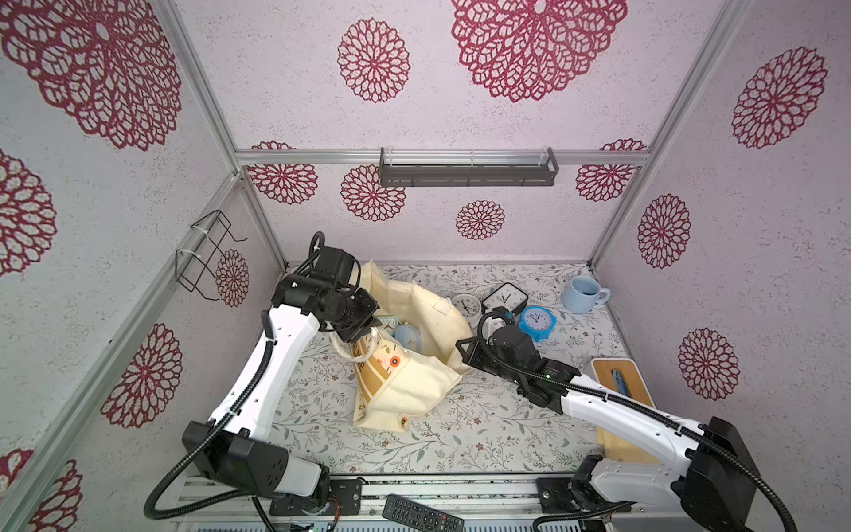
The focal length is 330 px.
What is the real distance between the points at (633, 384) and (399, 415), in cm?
62.1
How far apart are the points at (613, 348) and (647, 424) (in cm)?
60.1
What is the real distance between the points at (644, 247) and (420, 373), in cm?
81.6
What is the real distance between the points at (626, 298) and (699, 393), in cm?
35.9
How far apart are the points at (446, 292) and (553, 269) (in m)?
0.414
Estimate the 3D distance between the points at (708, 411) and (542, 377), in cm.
55.2
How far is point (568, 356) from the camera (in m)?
0.991
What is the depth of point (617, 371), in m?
0.911
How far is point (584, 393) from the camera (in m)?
0.530
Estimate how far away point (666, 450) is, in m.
0.446
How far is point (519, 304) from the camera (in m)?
1.073
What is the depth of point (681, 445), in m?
0.433
